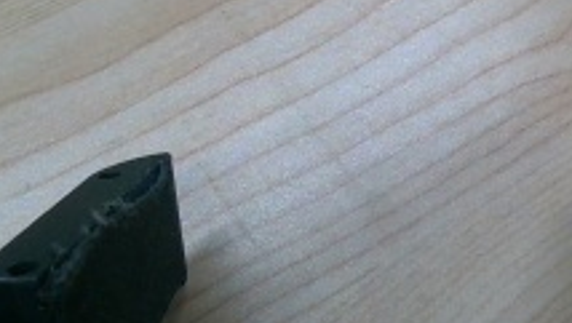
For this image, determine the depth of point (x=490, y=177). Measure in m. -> Approx. 0.103 metres.
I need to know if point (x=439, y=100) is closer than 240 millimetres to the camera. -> Yes.
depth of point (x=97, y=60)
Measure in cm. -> Approx. 12.5 centimetres.
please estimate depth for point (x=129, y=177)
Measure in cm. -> Approx. 8.5 centimetres.
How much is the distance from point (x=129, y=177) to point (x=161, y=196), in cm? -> Approx. 0.5 centimetres.
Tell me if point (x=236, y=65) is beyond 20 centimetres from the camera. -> No.
